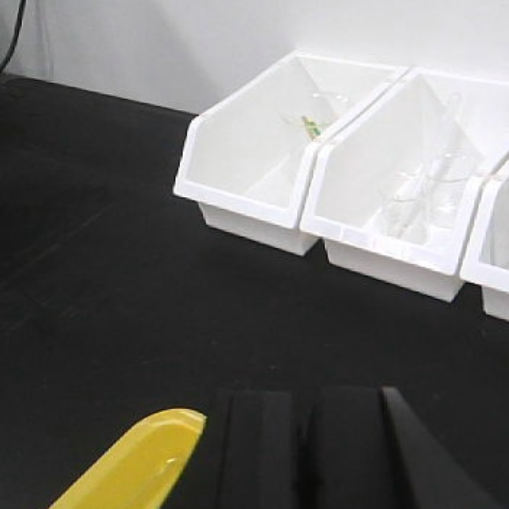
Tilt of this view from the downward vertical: 53 deg
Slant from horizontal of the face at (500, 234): 82 deg
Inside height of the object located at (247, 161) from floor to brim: 10.5 centimeters
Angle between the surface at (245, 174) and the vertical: 3 deg
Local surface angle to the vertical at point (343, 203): 5 deg
